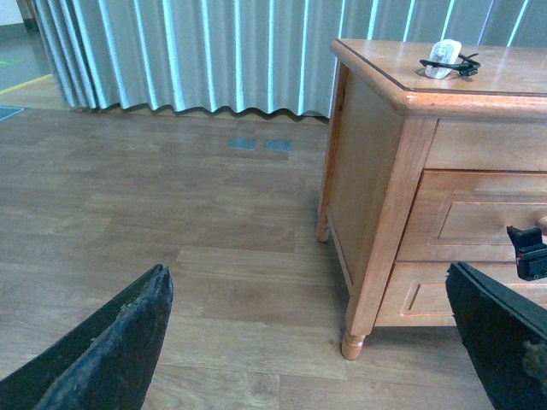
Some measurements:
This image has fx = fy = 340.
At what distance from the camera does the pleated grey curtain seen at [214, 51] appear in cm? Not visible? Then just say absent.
around 178cm
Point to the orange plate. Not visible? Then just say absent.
absent
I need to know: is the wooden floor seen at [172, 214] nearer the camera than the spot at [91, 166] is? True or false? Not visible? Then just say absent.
true
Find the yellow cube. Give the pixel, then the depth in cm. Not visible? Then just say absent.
absent
